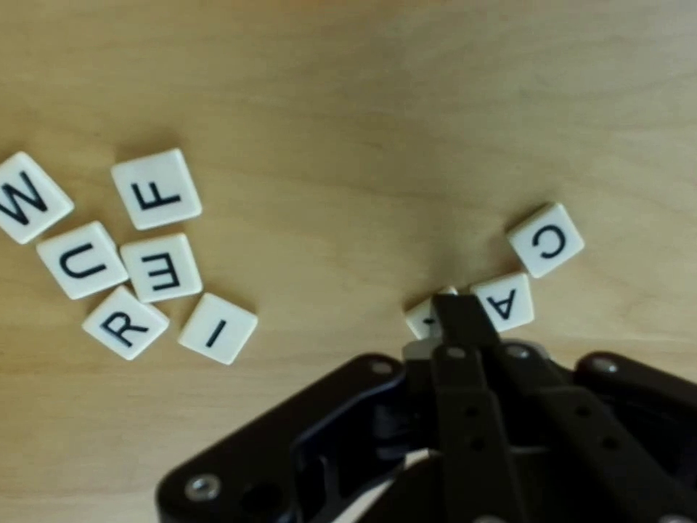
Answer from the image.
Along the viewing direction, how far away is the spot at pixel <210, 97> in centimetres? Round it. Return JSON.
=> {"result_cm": 14}
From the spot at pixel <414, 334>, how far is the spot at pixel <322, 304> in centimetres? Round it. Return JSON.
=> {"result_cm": 3}
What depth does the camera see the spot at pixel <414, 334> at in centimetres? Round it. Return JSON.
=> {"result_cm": 18}
